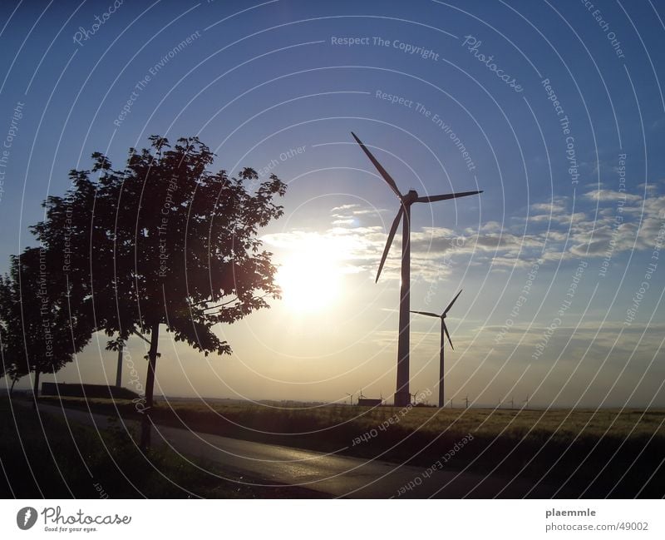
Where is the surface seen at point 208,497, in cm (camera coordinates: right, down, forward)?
(-326, 596, 1680)

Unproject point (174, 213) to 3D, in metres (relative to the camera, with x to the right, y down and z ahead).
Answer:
(-5.75, -2.06, 23.38)

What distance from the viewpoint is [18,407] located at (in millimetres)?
58375

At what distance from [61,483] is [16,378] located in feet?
169

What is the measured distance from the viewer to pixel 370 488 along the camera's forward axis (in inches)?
752

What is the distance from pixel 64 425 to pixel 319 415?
15.0m

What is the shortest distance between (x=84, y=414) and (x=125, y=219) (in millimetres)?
39516

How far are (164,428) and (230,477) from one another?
25.2m

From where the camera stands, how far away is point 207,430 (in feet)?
144

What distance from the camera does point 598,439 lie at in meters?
23.3

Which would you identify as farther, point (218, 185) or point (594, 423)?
point (594, 423)

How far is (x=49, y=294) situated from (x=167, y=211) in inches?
229

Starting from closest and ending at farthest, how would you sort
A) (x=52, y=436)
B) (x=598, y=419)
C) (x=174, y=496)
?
(x=174, y=496), (x=52, y=436), (x=598, y=419)

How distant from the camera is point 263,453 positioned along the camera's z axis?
30359 millimetres

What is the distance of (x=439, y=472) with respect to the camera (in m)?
23.8

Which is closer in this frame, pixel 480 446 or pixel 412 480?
pixel 412 480

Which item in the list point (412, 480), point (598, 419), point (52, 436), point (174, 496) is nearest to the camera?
point (174, 496)

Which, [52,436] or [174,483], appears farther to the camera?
[52,436]

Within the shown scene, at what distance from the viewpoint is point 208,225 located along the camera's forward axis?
23.7 meters

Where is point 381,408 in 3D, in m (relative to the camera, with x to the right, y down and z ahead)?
(3.89, 11.03, 51.16)

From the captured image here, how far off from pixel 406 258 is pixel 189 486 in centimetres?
3227

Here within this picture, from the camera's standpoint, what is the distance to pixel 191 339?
24.6 metres

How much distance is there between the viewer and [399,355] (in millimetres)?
47031
